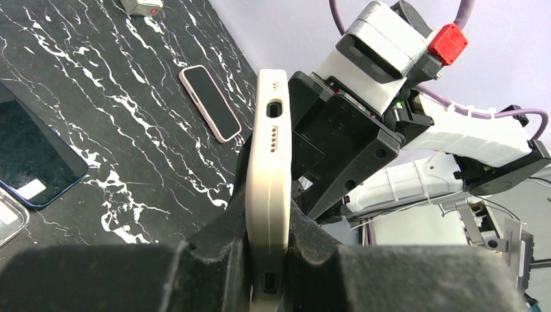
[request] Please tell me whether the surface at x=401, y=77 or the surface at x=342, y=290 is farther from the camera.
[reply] The surface at x=401, y=77
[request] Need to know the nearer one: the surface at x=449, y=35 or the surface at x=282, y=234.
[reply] The surface at x=282, y=234
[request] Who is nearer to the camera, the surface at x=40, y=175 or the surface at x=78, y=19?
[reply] The surface at x=40, y=175
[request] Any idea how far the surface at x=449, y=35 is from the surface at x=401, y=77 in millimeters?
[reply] 33mm
